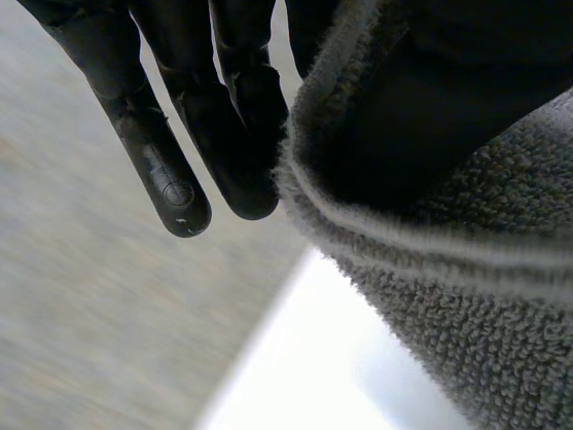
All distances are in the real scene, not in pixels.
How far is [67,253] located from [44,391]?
0.183 m

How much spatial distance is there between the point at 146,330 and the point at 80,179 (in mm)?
220

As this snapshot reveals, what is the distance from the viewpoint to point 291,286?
2.025 ft

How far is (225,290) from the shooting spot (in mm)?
593

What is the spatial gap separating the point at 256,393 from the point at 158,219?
265mm

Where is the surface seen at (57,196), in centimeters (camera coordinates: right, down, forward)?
(-28.7, -2.2, 51.4)

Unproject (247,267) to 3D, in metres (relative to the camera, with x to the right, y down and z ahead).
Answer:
(-0.058, 0.079, 0.600)

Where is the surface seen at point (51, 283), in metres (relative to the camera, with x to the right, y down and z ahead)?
(-0.298, 0.087, 0.519)

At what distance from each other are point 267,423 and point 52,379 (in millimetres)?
292

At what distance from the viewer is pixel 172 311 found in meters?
0.570

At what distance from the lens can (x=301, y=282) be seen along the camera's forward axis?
0.599 metres

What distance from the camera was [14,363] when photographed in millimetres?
513

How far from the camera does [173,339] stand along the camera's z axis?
57.3 cm

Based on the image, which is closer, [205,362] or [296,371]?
[296,371]

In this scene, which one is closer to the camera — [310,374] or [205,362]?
[310,374]

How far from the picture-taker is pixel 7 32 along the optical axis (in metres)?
0.486

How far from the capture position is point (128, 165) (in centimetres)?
53.8

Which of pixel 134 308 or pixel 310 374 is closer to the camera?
pixel 310 374

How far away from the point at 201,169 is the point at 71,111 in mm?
172

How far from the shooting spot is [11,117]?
19.39 inches

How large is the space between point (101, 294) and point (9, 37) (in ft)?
1.078
